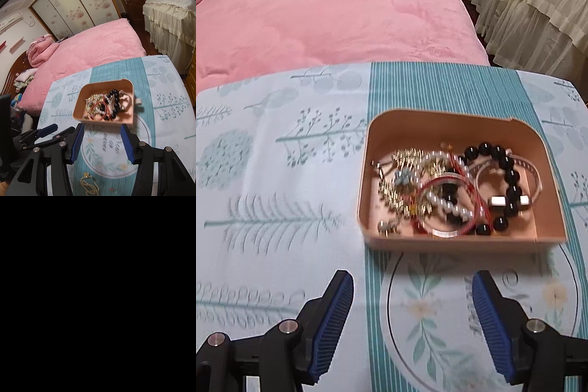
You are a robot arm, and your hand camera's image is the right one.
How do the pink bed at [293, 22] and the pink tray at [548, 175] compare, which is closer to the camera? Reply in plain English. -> Of the two, the pink bed at [293, 22] and the pink tray at [548, 175], the one nearest the camera is the pink tray.
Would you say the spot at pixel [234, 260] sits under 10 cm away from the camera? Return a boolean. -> false
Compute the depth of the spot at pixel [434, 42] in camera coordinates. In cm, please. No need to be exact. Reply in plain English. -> In this image, the depth of the spot at pixel [434, 42] is roughly 58 cm.
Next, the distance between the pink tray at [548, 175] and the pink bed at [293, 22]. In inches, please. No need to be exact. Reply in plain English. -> Straight-line distance, the pink tray at [548, 175] to the pink bed at [293, 22]: 33 in.
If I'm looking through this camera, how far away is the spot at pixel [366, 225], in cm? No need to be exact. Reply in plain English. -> The spot at pixel [366, 225] lies at roughly 22 cm from the camera.
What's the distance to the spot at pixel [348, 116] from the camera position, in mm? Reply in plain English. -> The spot at pixel [348, 116] lies at roughly 299 mm from the camera.
